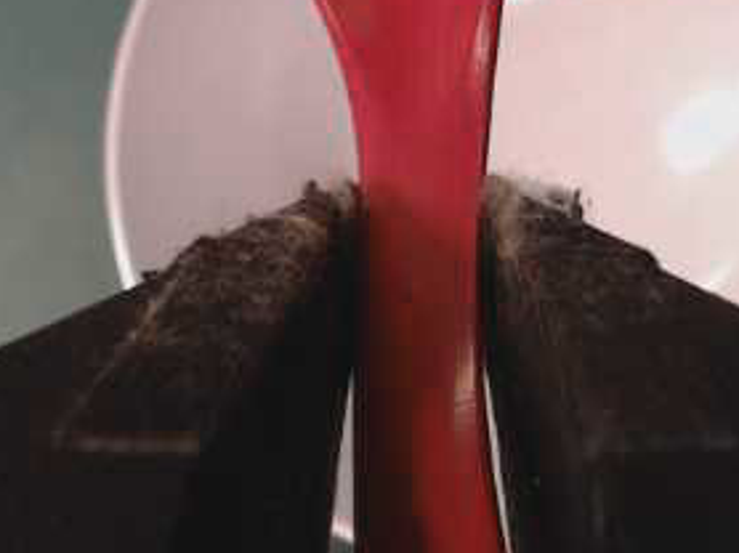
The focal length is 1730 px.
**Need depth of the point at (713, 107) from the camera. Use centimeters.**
I'd estimate 33.9 cm.

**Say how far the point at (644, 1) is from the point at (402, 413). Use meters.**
I get 0.203 m.

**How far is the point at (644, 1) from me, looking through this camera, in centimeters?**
It's 34.4 cm away.

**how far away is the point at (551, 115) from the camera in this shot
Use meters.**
Estimated at 0.348 m.

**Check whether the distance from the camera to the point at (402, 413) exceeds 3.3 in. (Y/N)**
Y

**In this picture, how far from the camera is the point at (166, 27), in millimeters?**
Roughly 319 mm.

